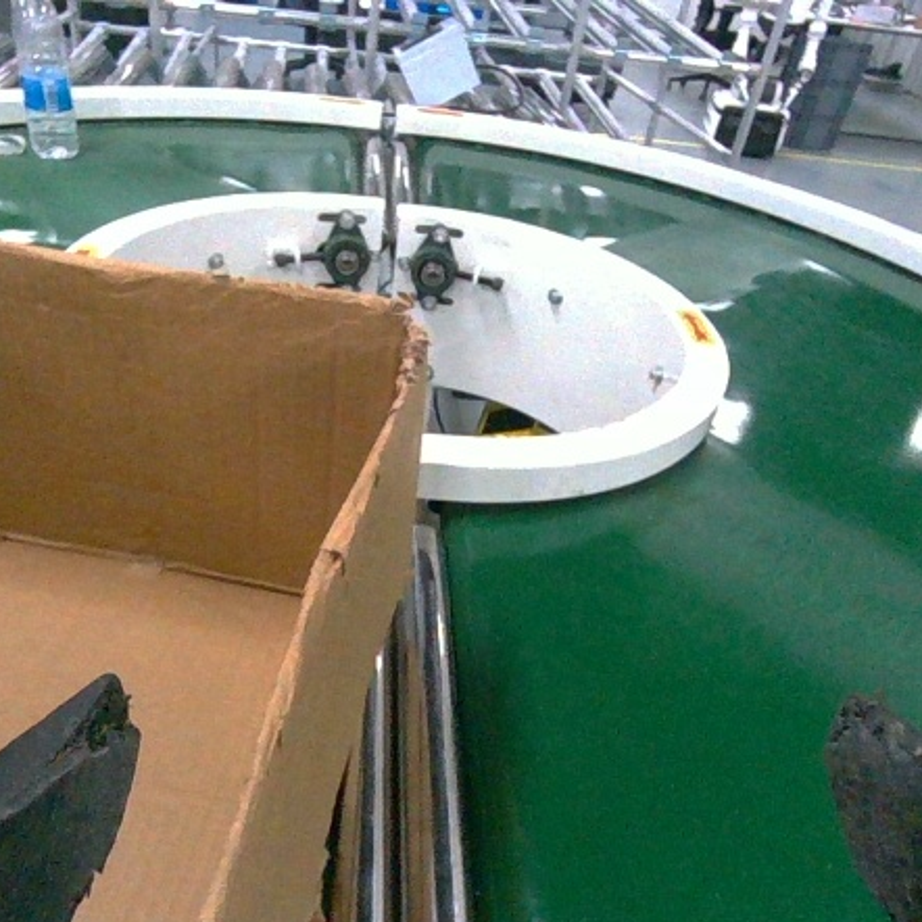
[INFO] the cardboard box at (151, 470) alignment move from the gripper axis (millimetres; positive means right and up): -159, -144
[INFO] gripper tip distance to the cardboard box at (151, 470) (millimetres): 406
